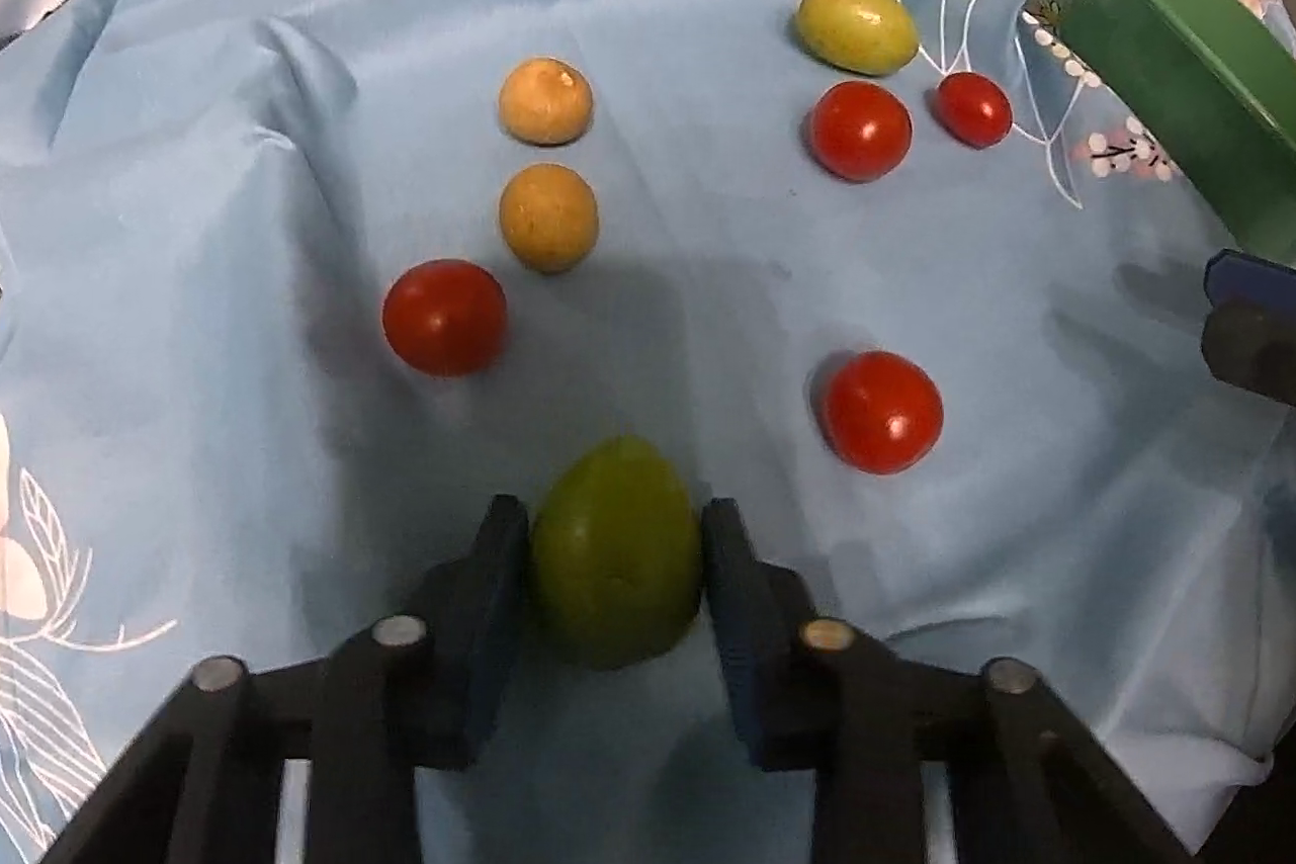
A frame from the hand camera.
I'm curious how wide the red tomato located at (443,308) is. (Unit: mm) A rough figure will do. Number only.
28
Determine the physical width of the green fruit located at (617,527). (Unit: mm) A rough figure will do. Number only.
31
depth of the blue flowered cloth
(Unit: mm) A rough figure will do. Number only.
128
